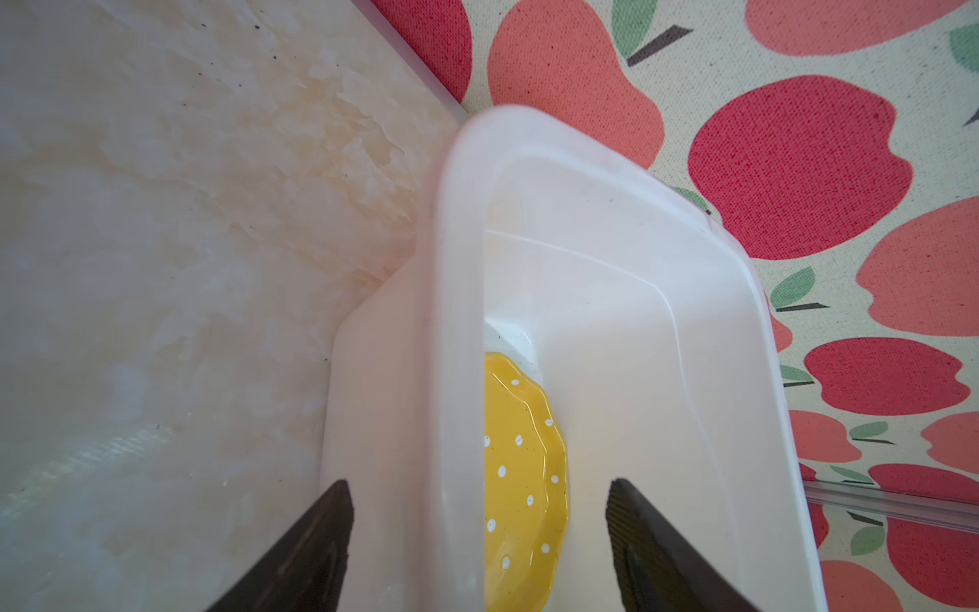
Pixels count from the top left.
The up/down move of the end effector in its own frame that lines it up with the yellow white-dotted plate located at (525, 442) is 0.141 meters down.
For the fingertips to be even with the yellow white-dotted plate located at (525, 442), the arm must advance 0.143 meters.
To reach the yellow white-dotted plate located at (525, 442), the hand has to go right.
